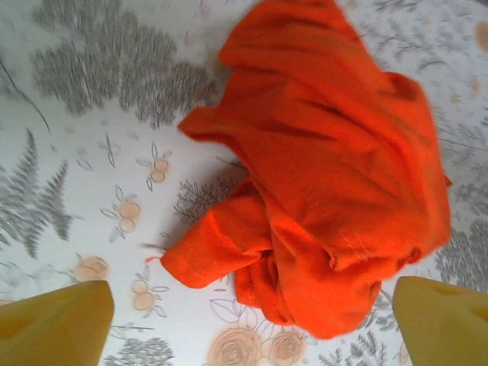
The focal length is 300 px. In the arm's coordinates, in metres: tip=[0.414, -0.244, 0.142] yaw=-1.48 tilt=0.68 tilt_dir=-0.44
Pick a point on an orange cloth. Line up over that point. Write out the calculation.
Orange cloth: at (339, 203)
Where the gripper would land: (190, 256)
Error right in the picture: about 0.067 m
Error up in the picture: about 0.030 m
Picture right, in the arm's axes = (cos(yaw), sin(yaw)) = (cos(-1.48), sin(-1.48)) = (0.091, -0.996)
Picture up, in the arm's axes = (-sin(yaw), cos(yaw)) = (0.996, 0.091)
Move = error right * picture right + error up * picture up = 0.067 * (0.091, -0.996) + 0.030 * (0.996, 0.091) = (0.036, -0.064) m
Target = tip + move = (0.414, -0.244) + (0.036, -0.064) = (0.450, -0.308) m
Distance to move = sqrt(0.036^2 + (-0.064)^2) = 0.073 m
Already lined up (within 0.02 m)? 0.073 >= 0.02, so no
